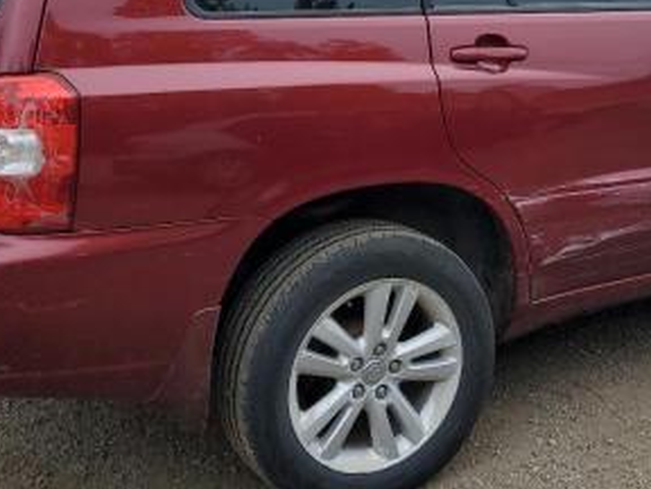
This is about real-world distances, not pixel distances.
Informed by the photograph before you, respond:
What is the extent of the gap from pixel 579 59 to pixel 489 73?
309mm

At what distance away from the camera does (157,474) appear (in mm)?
3522

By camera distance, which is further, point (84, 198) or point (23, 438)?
point (23, 438)

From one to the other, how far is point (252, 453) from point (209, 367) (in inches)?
9.4

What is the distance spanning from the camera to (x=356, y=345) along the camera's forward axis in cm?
312

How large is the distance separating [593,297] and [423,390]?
2.06ft

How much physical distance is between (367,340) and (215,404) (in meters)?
0.43

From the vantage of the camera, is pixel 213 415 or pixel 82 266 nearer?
pixel 82 266

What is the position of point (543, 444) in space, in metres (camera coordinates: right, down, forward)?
(0.63, 0.58, 3.51)

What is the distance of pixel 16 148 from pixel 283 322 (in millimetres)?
735

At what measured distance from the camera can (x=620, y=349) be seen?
13.6ft

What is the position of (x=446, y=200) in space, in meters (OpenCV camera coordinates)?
(0.33, -0.12, 3.31)

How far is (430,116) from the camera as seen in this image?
10.1 ft

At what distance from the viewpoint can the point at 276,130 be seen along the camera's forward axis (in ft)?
9.45

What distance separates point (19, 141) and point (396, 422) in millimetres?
1224

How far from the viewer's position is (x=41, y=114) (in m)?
2.70

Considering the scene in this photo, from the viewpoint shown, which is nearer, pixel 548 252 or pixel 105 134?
pixel 105 134

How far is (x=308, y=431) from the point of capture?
3.10 metres

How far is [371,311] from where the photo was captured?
3105 millimetres

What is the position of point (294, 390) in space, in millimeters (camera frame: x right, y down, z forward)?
(-72, 360, 3086)

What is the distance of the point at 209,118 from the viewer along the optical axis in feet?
9.21
